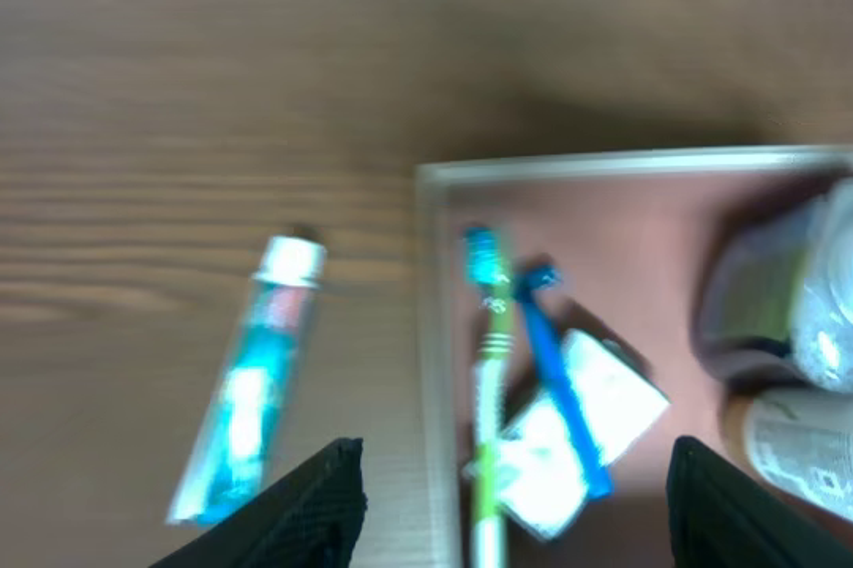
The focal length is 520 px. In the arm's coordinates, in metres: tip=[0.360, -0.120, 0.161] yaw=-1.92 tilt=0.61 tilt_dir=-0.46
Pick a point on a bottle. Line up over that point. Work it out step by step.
Bottle: at (850, 281)
Spot straight below the gripper: (477, 405)
Error right in the picture ≈ 0.119 m
Error up in the picture ≈ 0.047 m
Picture right, in the arm's axes = (cos(yaw), sin(yaw)) = (cos(-1.92), sin(-1.92)) = (-0.342, -0.940)
Picture up, in the arm's axes = (-sin(yaw), cos(yaw)) = (0.940, -0.342)
Move = error right * picture right + error up * picture up = 0.119 * (-0.342, -0.940) + 0.047 * (0.940, -0.342) = (0.003, -0.128) m
Goal = tip + move = (0.360, -0.120) + (0.003, -0.128) = (0.363, -0.248) m
Distance to move = sqrt(0.003^2 + (-0.128)^2) = 0.128 m
Lined up already (within 0.02 m)? 0.128 >= 0.02, so no
